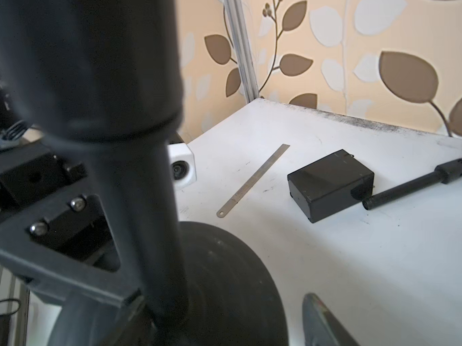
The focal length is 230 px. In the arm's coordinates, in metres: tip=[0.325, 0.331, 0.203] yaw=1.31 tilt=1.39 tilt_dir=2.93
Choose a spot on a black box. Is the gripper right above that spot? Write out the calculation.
Black box: pixel (331, 183)
Going straight down, the gripper lands at: (233, 325)
Gap right in the picture ≈ 0.119 m
Gap up in the picture ≈ 0.215 m
Picture right, in the arm's axes = (cos(yaw), sin(yaw)) = (cos(1.31), sin(1.31)) = (0.258, 0.966)
Picture up, in the arm's axes = (-sin(yaw), cos(yaw)) = (-0.966, 0.258)
Move = gap right * picture right + gap up * picture up = 0.119 * (0.258, 0.966) + 0.215 * (-0.966, 0.258) = (-0.177, 0.170) m
Target = tip + move = (0.325, 0.331) + (-0.177, 0.170) = (0.148, 0.501) m
Length of the move = sqrt((-0.177)^2 + 0.170^2) = 0.245 m
Lined up (within 0.02 m)? 0.245 >= 0.02, so no
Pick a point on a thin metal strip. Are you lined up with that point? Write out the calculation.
Thin metal strip: pixel (221, 213)
Going straight down, the gripper lands at: (233, 325)
Gap right in the picture ≈ -0.060 m
Gap up in the picture ≈ 0.250 m
Picture right, in the arm's axes = (cos(yaw), sin(yaw)) = (cos(1.31), sin(1.31)) = (0.258, 0.966)
Picture up, in the arm's axes = (-sin(yaw), cos(yaw)) = (-0.966, 0.258)
Move = gap right * picture right + gap up * picture up = -0.060 * (0.258, 0.966) + 0.250 * (-0.966, 0.258) = (-0.257, 0.007) m
Target = tip + move = (0.325, 0.331) + (-0.257, 0.007) = (0.068, 0.338) m
Length of the move = sqrt((-0.257)^2 + 0.007^2) = 0.257 m
Lined up (within 0.02 m)? 0.257 >= 0.02, so no
